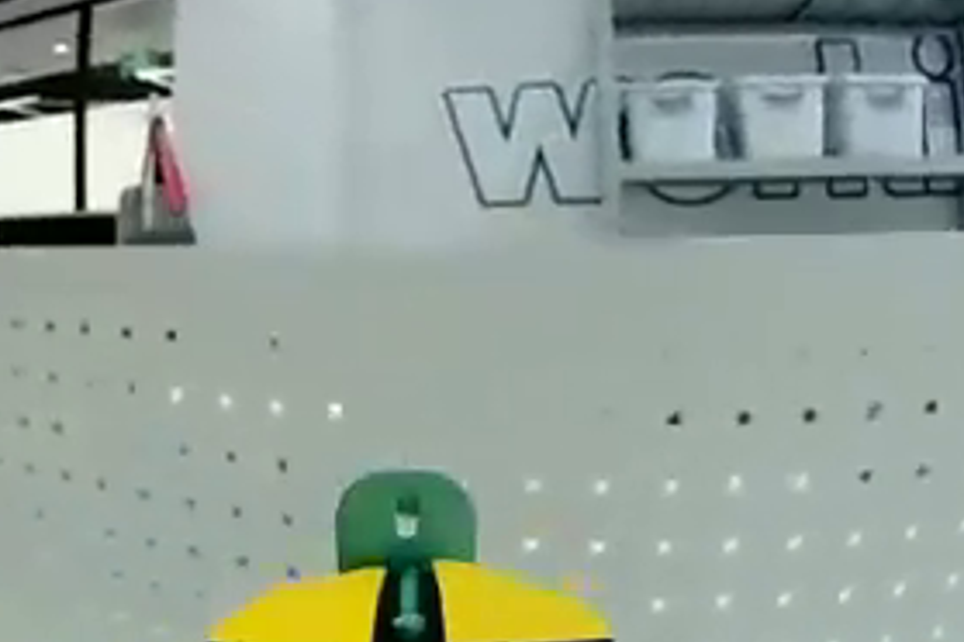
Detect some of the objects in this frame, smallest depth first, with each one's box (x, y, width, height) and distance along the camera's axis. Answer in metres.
- white storage bin: [826, 72, 100, 87], 1.801 m
- white storage bin: [736, 76, 90, 86], 1.920 m
- white storage bin: [622, 79, 97, 87], 2.019 m

